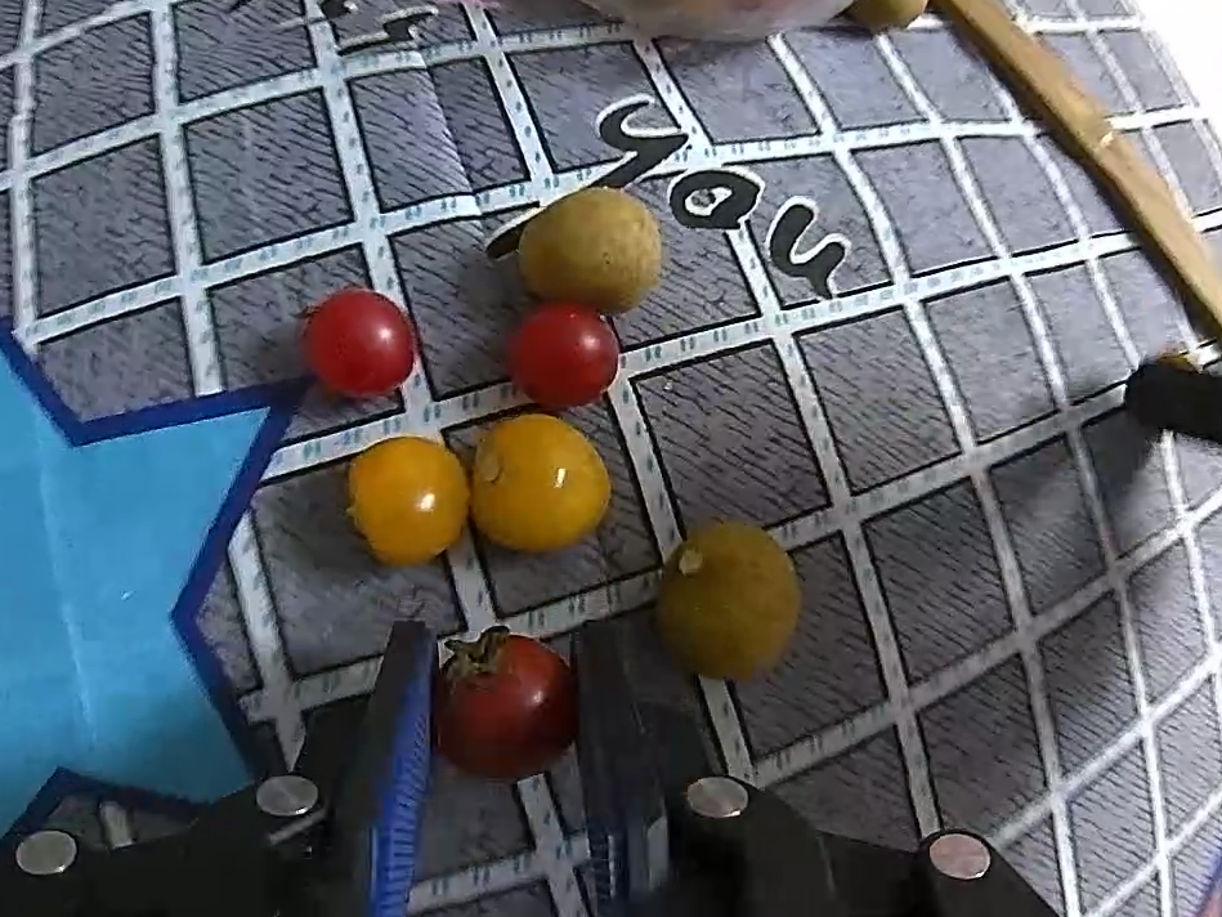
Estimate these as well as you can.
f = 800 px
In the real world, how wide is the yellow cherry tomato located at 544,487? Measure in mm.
23 mm
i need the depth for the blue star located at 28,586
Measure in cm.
13 cm
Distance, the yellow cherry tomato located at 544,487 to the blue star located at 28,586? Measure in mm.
103 mm
